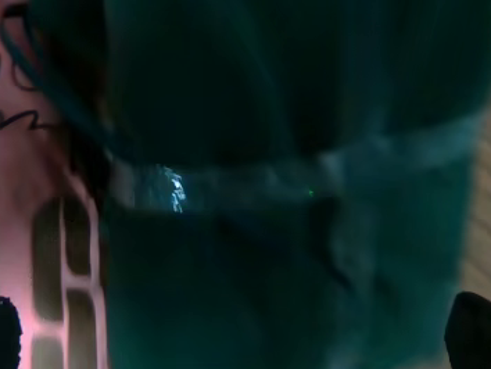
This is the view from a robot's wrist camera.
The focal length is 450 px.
alignment move for the dark green garment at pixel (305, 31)? -> right 2.0 centimetres / up 5.3 centimetres
What's the remaining forward stroke to the dark green garment? -> 3.8 centimetres
